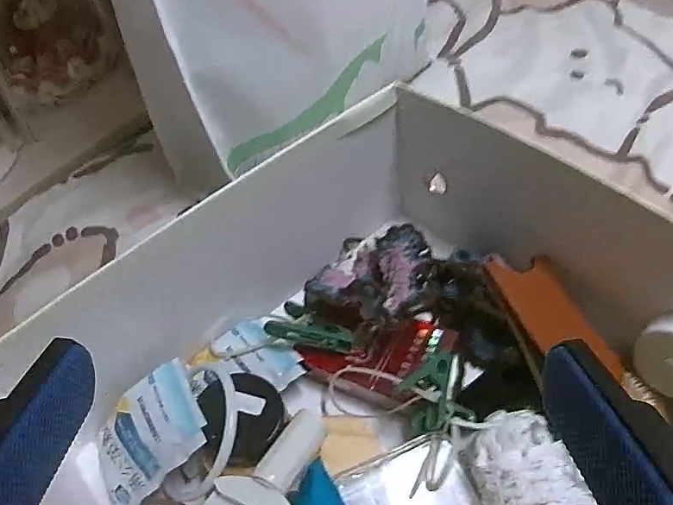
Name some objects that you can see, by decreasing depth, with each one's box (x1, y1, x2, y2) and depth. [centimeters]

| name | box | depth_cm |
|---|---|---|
| green clothespin | [263, 319, 355, 355] | 29.5 |
| green clothespin | [395, 350, 456, 399] | 27.2 |
| green clothespin | [409, 399, 474, 437] | 25.0 |

